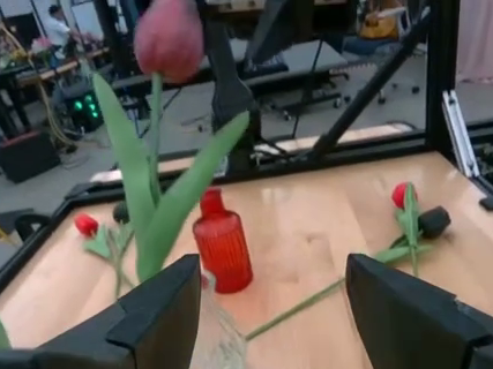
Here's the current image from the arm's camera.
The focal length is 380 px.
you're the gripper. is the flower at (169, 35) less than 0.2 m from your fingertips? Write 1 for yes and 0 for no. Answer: 1
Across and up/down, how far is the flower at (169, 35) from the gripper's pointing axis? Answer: left 0.045 m; up 0.074 m
